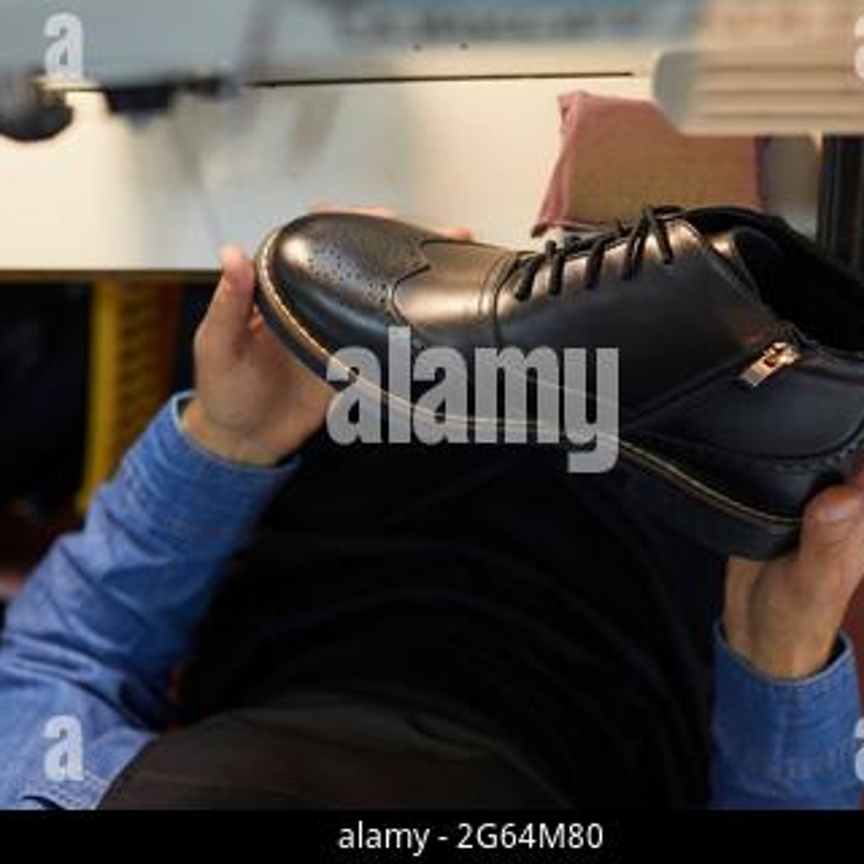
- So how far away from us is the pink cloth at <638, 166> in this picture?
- About 32.4 inches.
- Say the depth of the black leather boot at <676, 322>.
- It's 30.2 inches away.
